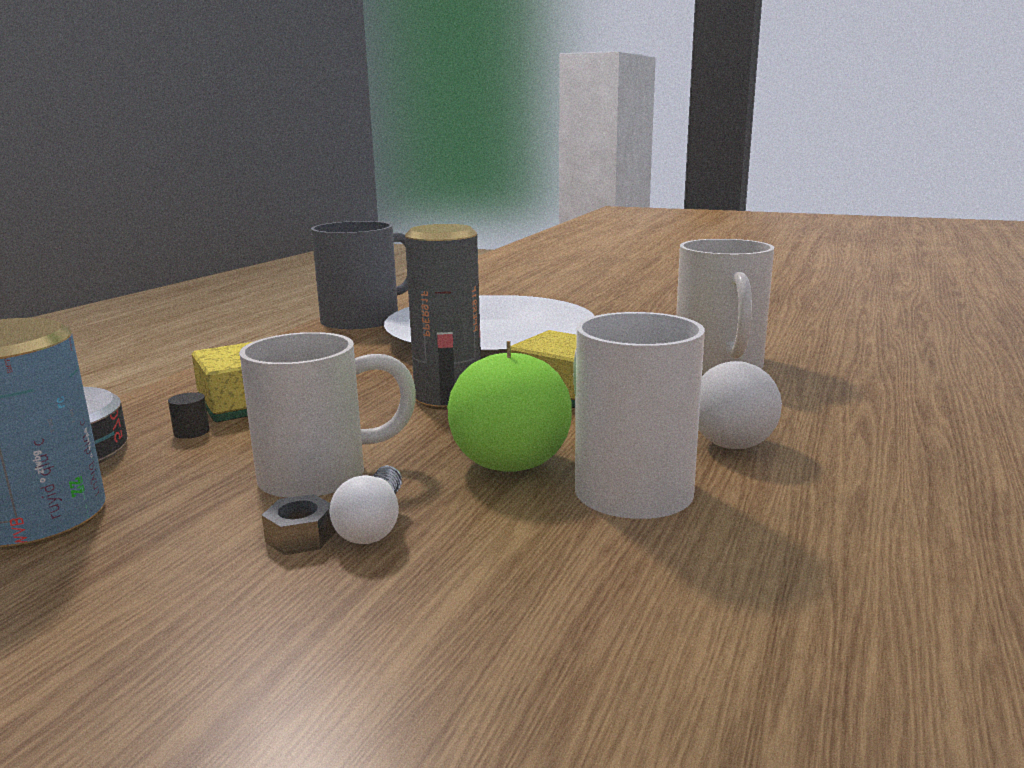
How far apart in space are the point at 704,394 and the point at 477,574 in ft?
0.67

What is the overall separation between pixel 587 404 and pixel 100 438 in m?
0.32

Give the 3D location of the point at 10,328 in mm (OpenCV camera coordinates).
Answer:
(-269, -30, 432)

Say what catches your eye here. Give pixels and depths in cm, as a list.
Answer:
- mug (722, 294): 65.6 cm
- bulb (367, 506): 41.0 cm

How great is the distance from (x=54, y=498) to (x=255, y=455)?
0.11 m

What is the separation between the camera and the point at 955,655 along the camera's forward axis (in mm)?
335

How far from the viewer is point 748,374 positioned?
0.51 m

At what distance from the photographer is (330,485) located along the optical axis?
483 mm

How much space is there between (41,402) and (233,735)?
0.22 metres

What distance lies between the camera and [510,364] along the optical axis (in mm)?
486

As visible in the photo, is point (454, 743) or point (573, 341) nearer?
point (454, 743)

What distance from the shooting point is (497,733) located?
298mm

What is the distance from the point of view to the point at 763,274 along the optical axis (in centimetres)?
65.8

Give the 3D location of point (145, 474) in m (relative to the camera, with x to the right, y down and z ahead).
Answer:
(-0.234, 0.058, 0.514)

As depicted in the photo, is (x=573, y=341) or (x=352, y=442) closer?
(x=352, y=442)

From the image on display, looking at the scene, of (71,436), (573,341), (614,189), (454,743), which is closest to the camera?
(454,743)

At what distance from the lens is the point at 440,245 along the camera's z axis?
1.864 feet

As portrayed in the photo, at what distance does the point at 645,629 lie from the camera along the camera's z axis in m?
0.35
